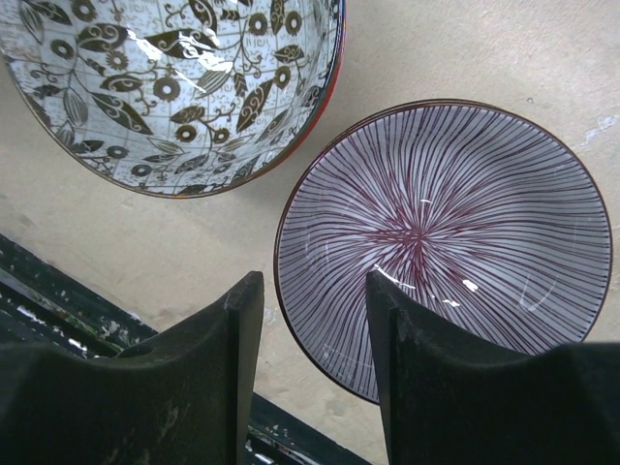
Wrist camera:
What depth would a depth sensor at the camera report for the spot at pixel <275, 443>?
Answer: I'd say 25.3cm.
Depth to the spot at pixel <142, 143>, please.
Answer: Its depth is about 15.4cm.
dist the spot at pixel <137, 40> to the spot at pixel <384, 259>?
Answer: They're about 14.4cm apart.
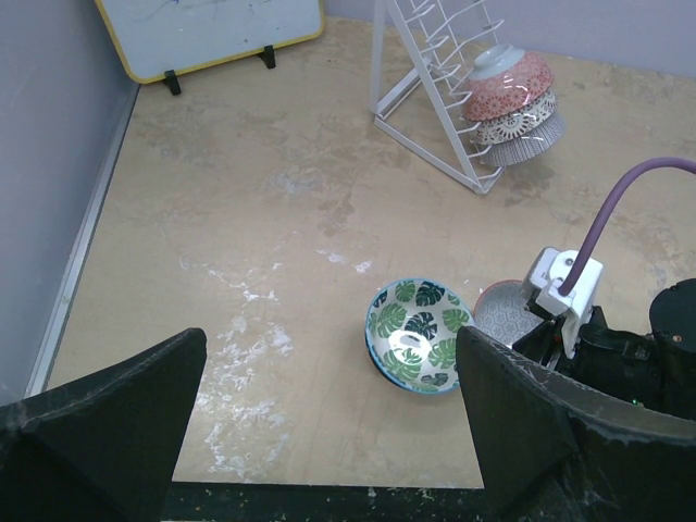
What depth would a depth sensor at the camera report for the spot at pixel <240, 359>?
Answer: I'd say 47.0cm.
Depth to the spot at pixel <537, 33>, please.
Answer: Its depth is about 73.3cm.
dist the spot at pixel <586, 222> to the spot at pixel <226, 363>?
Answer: They're about 53.8cm apart.
